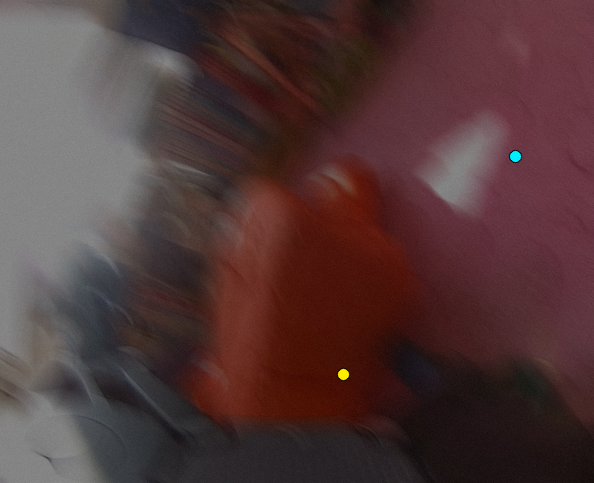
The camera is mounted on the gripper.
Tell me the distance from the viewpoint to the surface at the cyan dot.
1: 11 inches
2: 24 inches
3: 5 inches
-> 3
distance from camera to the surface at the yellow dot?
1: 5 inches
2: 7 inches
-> 1
